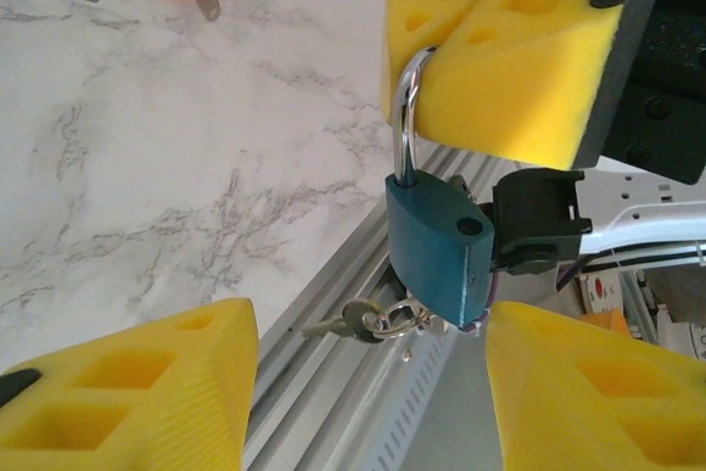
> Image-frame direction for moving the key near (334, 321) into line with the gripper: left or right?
right
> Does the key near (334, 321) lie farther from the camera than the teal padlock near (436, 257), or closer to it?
farther
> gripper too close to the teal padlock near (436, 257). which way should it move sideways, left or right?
left
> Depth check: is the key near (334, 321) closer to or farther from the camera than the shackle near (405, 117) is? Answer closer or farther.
farther
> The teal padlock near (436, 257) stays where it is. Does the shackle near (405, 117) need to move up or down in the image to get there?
down
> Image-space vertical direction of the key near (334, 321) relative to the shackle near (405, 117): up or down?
down
